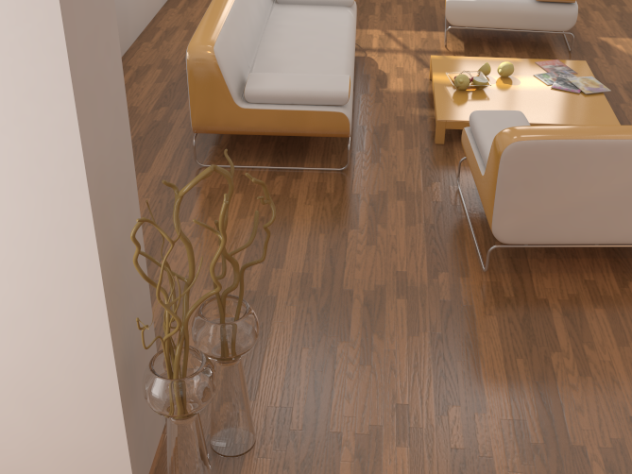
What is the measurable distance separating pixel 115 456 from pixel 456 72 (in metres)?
3.35

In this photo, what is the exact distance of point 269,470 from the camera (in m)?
2.69

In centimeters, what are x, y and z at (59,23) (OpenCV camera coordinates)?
(-54, -45, 176)

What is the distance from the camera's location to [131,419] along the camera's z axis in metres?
2.46

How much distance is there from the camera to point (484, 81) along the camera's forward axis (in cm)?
486

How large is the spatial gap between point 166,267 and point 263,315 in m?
1.19

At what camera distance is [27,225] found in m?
2.05

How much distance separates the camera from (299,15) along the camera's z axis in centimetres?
540

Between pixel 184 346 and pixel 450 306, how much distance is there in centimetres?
141

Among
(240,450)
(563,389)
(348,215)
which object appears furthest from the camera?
(348,215)

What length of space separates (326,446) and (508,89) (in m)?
2.87

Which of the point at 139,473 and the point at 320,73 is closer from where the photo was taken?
the point at 139,473

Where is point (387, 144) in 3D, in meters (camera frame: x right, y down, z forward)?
(0.40, -0.51, 4.63)

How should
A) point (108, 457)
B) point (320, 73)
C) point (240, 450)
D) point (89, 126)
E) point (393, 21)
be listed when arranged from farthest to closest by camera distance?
point (393, 21), point (320, 73), point (240, 450), point (108, 457), point (89, 126)

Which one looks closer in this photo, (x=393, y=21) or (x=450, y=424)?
(x=450, y=424)

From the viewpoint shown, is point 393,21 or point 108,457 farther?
point 393,21

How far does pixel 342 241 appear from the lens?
3.81 metres

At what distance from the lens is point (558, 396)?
117 inches

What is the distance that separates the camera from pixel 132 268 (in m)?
2.38

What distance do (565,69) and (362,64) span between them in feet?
4.42

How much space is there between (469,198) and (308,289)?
109 centimetres

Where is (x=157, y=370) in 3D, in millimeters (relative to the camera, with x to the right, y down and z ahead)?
(-447, 376, 2403)

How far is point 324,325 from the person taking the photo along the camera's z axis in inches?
130
